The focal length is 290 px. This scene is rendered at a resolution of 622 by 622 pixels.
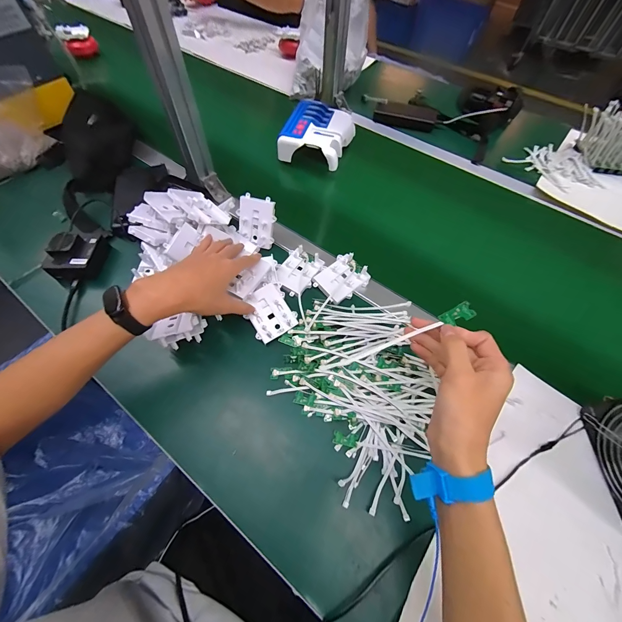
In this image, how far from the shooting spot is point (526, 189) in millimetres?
641

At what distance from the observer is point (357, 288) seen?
494mm

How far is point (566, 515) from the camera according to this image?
346 millimetres

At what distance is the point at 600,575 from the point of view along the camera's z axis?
317mm

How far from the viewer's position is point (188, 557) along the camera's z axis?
43.2cm

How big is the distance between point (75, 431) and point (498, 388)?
0.925 meters

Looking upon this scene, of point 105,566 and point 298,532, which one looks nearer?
point 298,532

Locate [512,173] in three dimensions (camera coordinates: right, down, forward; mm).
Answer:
(455, -311, 659)

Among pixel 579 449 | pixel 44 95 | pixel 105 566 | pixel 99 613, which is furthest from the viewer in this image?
pixel 44 95

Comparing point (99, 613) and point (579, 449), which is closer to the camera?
point (99, 613)

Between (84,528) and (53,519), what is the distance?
7.5 cm

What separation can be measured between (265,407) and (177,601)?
25.4cm

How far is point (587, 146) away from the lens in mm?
666

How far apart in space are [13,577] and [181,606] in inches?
20.01

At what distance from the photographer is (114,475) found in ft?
2.286

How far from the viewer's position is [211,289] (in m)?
0.360

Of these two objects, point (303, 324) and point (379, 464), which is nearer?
point (379, 464)

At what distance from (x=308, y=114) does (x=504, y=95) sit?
527 mm

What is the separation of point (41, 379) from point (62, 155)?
1.923 feet

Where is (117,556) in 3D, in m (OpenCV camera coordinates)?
(-0.343, 0.436, 0.519)

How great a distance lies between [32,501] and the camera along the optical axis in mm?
633

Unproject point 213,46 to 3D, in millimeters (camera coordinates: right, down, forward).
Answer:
(-323, -877, 969)

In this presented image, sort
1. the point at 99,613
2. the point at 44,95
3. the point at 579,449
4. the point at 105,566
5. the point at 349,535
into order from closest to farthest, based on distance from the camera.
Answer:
the point at 99,613, the point at 349,535, the point at 579,449, the point at 105,566, the point at 44,95
